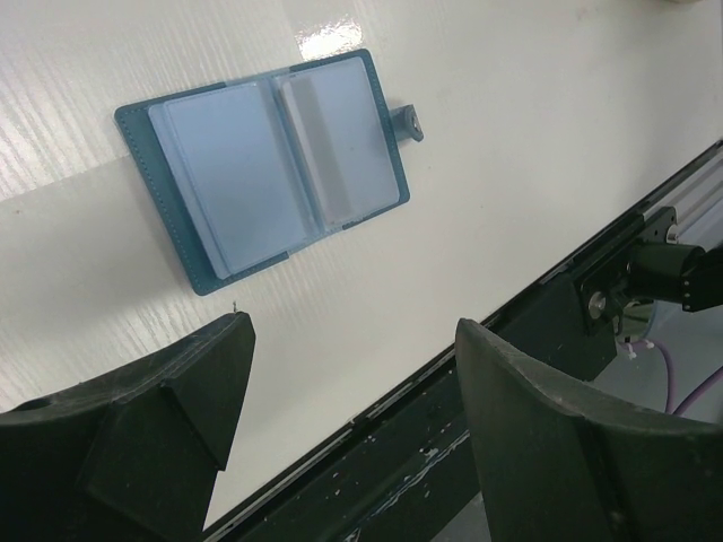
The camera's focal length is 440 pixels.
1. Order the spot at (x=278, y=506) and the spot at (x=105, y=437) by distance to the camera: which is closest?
the spot at (x=105, y=437)
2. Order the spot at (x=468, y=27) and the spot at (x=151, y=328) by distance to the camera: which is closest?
the spot at (x=151, y=328)
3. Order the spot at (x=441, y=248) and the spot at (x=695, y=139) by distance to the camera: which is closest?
the spot at (x=441, y=248)
